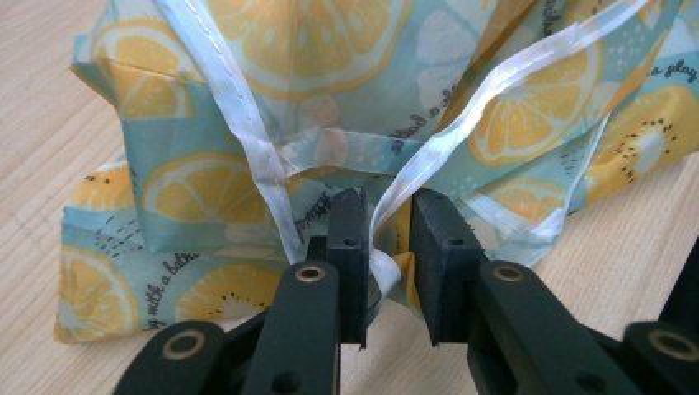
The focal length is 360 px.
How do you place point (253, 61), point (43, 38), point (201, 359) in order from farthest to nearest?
point (43, 38), point (253, 61), point (201, 359)

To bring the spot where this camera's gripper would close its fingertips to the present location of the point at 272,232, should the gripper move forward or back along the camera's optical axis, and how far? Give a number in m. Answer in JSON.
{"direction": "back", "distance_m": 0.019}

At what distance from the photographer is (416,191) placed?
9.5 cm

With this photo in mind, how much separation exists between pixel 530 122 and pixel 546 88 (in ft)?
0.037

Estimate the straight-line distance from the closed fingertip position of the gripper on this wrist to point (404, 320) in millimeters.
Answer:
41

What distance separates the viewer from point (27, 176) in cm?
17.1

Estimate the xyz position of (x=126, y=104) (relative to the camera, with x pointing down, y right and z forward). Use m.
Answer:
(-0.020, -0.047, 0.074)

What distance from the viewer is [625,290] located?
12.7cm

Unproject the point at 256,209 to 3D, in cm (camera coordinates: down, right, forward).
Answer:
(0.3, -2.4, 9.1)

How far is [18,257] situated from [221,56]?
0.503 feet

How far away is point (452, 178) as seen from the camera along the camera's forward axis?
100 mm

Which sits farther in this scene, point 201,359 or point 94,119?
point 94,119

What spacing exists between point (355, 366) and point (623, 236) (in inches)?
4.36

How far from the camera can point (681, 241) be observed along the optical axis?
0.131 metres

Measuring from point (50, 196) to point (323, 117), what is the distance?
149 millimetres

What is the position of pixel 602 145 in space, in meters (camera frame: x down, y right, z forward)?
(-0.019, 0.090, 0.126)

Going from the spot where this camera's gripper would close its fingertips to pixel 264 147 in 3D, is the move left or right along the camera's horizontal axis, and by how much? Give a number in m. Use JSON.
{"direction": "left", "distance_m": 0.029}

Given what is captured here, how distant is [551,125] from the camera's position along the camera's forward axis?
0.116 m

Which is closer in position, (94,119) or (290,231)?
(290,231)

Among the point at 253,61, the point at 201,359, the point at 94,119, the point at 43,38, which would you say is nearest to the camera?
the point at 201,359

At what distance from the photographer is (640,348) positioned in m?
0.053

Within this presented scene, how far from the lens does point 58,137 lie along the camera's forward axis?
178 millimetres

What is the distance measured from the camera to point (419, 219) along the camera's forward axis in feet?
0.290

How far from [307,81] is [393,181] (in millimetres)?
35

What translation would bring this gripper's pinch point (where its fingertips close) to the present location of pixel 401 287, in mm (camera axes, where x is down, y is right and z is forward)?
(15, 4, -22)

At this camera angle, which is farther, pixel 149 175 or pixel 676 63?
pixel 676 63
